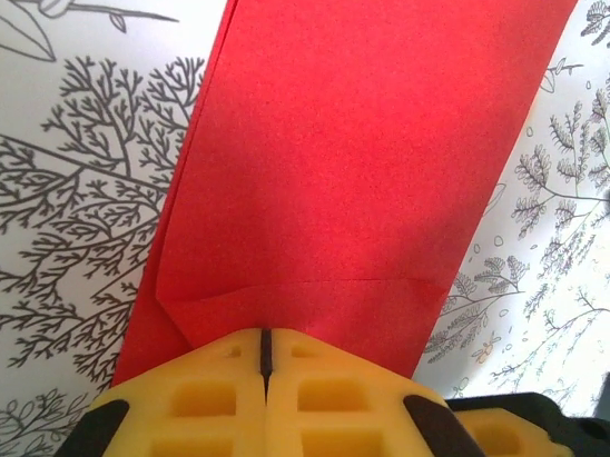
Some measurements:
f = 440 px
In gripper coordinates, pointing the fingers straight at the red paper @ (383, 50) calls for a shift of 0.024 m to the right and 0.059 m up.
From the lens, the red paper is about 0.090 m away.
